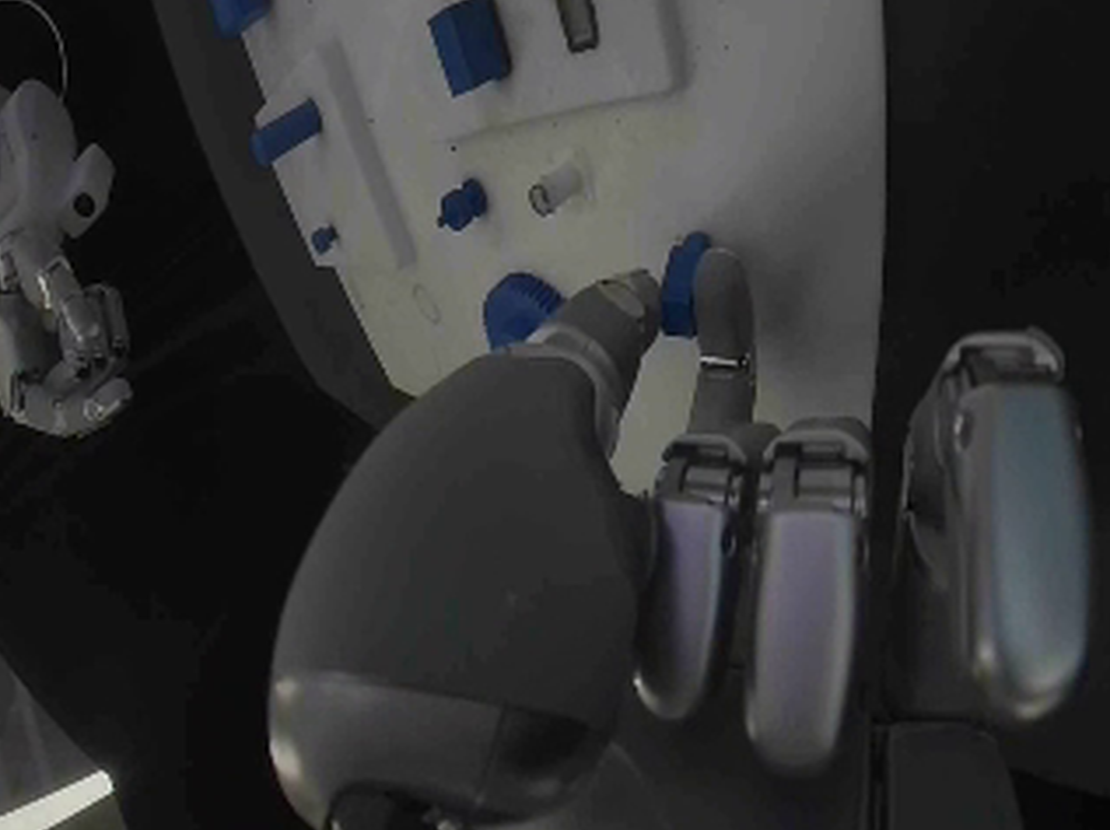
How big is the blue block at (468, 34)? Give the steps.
Actual size ≈ 2.1 cm
Edge pixels: (459, 3), (482, 81)
Size in the image = √((482 − 459)² + (81 − 3)²) = 81 px
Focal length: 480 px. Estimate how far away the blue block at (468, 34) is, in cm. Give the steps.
Depth = focal length × actual size / size in the image = 480 × 2.1 / 81 = 12.4 cm
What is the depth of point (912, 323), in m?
0.12
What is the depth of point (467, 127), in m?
0.17
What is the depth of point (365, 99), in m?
0.21
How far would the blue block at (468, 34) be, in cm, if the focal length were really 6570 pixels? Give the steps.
Depth = focal length × actual size / size in the image = 6570 × 2.1 / 81 = 170.3 cm
